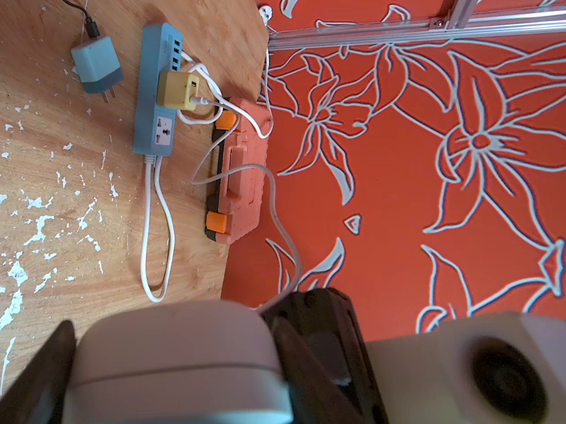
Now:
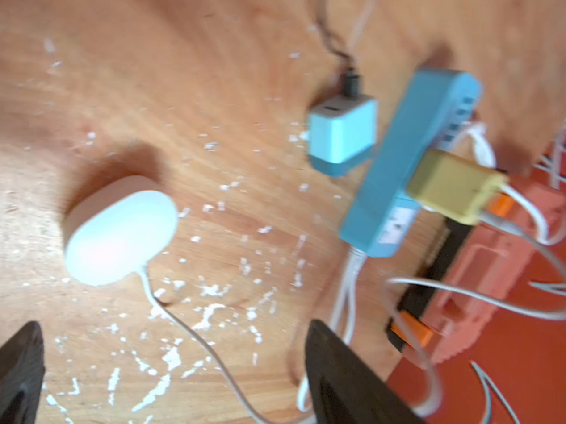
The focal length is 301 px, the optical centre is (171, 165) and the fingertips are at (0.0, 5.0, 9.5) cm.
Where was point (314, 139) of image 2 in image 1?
[80, 69]
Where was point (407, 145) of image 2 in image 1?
[151, 73]
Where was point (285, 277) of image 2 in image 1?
[101, 188]
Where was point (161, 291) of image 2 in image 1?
out of view
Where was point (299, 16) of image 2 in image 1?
out of view
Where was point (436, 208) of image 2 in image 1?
[176, 109]
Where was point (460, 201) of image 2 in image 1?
[180, 96]
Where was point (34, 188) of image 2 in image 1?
out of view
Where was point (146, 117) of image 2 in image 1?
out of view
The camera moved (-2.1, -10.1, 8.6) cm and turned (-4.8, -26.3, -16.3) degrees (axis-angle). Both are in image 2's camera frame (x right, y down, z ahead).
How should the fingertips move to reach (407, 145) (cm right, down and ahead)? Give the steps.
Same point in image 1: (151, 73)
Lens distortion: small, but non-square pixels can throw off triangulation
Estimated depth ~ 25.3 cm
Right of the camera = (x - centre x) * depth / focal length = (407 - 171) * 25.3 / 301 = 19.8 cm
Down from the camera = (y - centre y) * depth / focal length = (145 - 165) * 25.3 / 301 = -1.7 cm
From the fingertips = (right, down, depth) - fingertips = (19.8, -1.7, 25.3) - (0.0, 5.0, 9.5) = (19.8, -6.7, 15.8) cm
Between the fingers? no
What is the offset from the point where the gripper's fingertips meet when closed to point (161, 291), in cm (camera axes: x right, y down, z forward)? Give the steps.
Same point in image 1: out of view, so can't triangulate
Estimated depth ~ 21.1 cm
Right of the camera ~ -0.7 cm
Down from the camera ~ 8.3 cm
From the fingertips = (right, down, depth) - fingertips = (-0.7, 8.3, 21.1) - (0.0, 5.0, 9.5) = (-0.7, 3.3, 11.6) cm
Between the fingers? no
